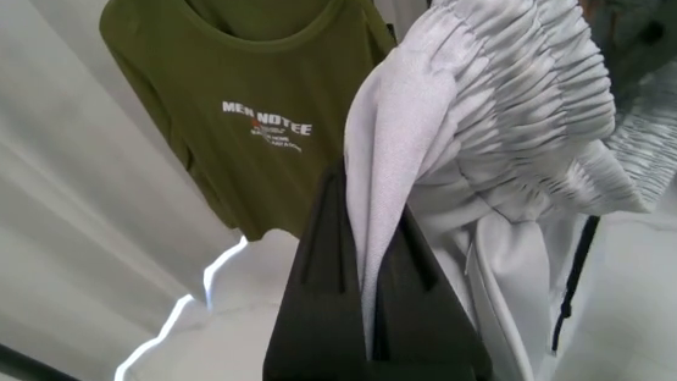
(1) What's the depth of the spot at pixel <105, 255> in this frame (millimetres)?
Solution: about 1109mm
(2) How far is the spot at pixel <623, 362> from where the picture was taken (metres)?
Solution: about 0.937m
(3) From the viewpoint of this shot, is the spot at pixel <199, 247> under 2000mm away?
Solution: yes
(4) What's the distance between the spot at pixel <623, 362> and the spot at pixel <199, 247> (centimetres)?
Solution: about 123.3cm
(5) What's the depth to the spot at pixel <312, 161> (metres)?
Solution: about 0.593m
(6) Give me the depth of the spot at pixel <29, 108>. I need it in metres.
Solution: about 0.855m
